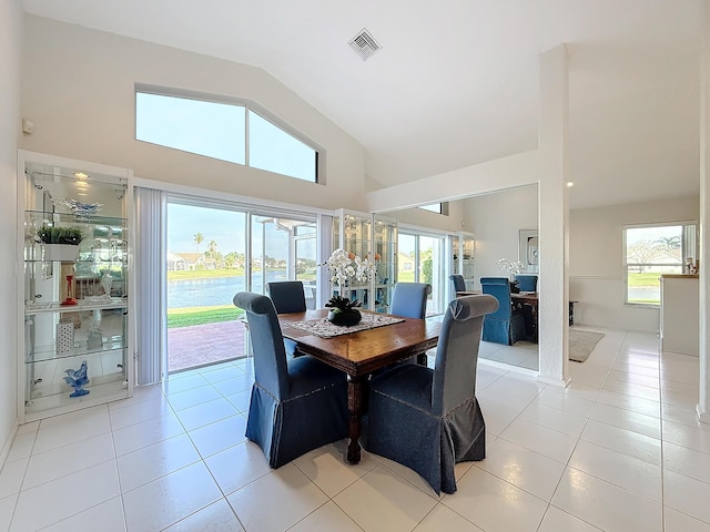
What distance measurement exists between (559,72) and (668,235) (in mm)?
4518

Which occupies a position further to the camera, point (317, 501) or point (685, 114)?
point (685, 114)

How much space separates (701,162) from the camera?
235 cm

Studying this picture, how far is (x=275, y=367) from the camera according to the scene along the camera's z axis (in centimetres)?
180

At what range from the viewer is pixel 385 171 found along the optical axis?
5.42m

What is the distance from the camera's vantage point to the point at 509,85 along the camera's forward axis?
11.0ft

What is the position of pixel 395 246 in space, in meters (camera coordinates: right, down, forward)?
(0.78, -0.37, 5.47)

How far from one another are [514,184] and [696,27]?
1.74 metres

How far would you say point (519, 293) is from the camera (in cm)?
504

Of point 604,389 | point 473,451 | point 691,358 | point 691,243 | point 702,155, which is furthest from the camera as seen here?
point 691,243

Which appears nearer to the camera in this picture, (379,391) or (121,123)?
(379,391)

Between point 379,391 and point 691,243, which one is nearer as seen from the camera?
point 379,391

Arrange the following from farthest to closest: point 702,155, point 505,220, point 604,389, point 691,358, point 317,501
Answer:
point 505,220, point 691,358, point 604,389, point 702,155, point 317,501

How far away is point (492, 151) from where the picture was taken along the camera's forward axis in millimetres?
4445

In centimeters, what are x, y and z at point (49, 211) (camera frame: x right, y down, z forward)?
(-271, -49, 253)

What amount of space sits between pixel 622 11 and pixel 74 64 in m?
4.84

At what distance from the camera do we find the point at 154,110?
3146mm

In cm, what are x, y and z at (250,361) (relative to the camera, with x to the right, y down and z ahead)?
(-136, 125, 370)

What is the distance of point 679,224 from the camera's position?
502cm

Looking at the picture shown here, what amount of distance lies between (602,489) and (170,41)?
203 inches

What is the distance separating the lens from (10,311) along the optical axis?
2062 millimetres

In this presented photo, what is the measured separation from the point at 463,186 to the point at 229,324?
451cm

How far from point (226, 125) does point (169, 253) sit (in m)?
1.78
